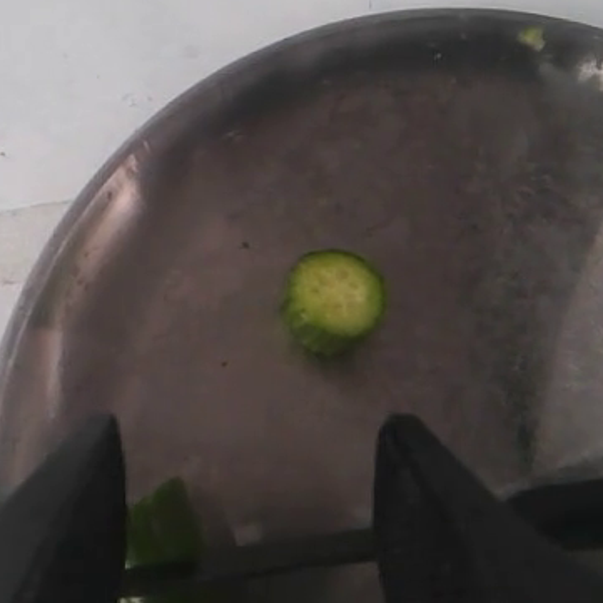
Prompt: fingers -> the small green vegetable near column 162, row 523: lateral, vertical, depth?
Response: 2.0 centimeters to the left, 4.9 centimeters down and 5.1 centimeters forward in the gripper frame.

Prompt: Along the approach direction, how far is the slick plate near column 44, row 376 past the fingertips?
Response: 7.0 centimeters from the fingertips.

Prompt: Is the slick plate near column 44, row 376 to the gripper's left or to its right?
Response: Confirmed: left.

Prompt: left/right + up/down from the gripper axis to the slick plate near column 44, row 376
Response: In the gripper frame, pointing the fingers straight at the slick plate near column 44, row 376 calls for a shift of 4.8 centimeters to the left and 2.2 centimeters down.

